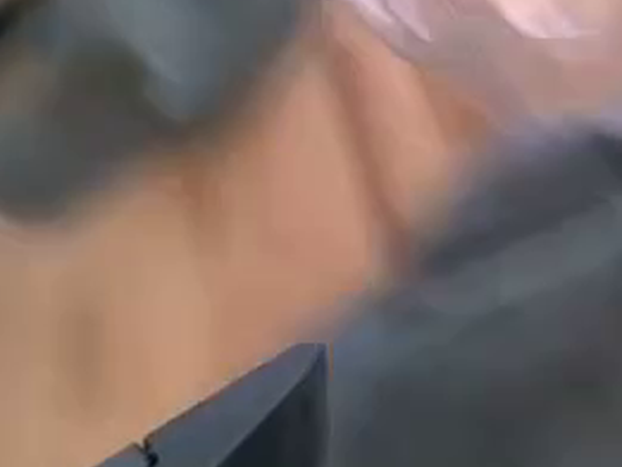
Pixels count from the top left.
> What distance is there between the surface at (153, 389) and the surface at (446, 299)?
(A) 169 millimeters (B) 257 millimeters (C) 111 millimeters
B
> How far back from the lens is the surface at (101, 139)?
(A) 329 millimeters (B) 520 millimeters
B
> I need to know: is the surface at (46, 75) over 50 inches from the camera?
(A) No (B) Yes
A
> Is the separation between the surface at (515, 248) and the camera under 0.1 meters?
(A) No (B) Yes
A
